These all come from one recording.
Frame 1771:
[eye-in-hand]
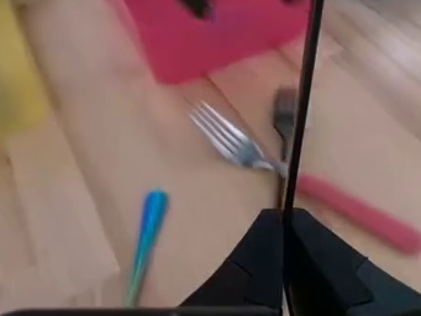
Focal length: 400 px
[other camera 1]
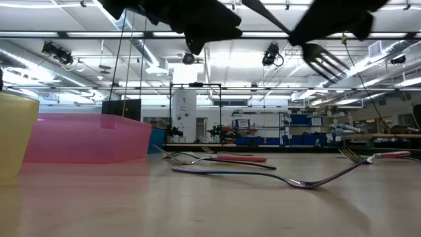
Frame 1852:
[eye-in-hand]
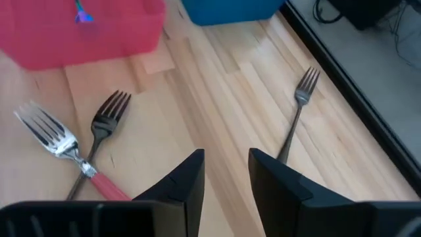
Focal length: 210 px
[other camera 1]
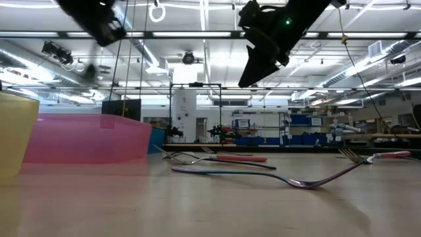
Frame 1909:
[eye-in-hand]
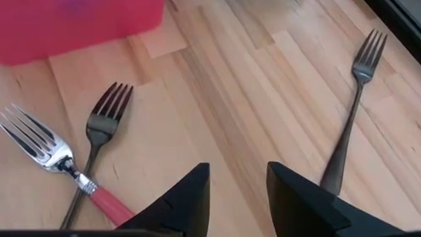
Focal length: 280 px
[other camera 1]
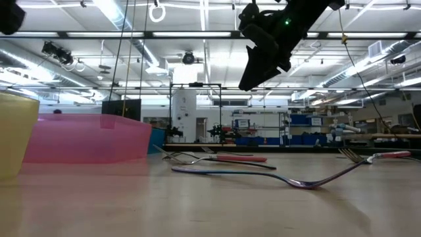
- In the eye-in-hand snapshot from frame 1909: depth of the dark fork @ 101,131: 23.7 cm.
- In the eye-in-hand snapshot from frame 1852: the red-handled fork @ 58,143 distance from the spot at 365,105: 42.9 cm.
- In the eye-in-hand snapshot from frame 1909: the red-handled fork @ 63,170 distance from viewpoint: 23.0 cm.
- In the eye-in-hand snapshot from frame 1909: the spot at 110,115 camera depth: 24.5 cm.
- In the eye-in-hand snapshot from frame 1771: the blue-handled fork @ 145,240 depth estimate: 28.2 cm.
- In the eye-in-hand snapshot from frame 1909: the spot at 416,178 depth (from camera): 26.7 cm.
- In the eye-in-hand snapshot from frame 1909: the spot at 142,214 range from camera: 6.4 cm.
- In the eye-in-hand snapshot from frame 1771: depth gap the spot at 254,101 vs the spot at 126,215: 5.8 cm.
